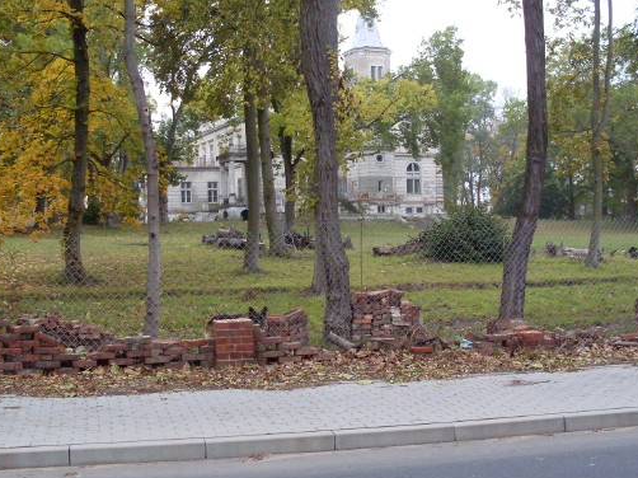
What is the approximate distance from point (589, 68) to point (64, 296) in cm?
1842

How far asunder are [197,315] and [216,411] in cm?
596

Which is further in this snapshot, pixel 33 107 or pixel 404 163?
pixel 404 163

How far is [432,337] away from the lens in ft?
34.3

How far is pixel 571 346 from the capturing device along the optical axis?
35.5 feet

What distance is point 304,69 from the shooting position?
11080 mm

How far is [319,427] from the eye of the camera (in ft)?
23.3

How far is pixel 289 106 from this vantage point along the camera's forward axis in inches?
1161

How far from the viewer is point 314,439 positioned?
686cm

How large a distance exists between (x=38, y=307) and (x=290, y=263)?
38.3ft

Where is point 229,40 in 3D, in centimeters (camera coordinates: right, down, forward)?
(-175, -389, 1491)

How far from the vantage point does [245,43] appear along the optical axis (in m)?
14.6

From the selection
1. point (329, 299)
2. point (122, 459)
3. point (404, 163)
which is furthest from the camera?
point (404, 163)

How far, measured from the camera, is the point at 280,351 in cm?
967

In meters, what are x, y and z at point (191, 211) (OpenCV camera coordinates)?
(-10.54, -2.25, 62.90)

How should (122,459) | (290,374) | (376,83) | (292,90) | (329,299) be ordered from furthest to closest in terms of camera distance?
(376,83) → (292,90) → (329,299) → (290,374) → (122,459)

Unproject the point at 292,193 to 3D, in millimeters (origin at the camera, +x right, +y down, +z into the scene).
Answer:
(-439, -761, 12832)

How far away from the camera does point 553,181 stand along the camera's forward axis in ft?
186

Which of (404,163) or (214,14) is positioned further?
(404,163)

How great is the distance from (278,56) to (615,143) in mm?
13764

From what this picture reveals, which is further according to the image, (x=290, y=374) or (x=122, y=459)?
(x=290, y=374)

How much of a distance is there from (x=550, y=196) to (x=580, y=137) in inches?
1418

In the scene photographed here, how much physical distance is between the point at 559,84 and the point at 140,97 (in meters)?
17.1
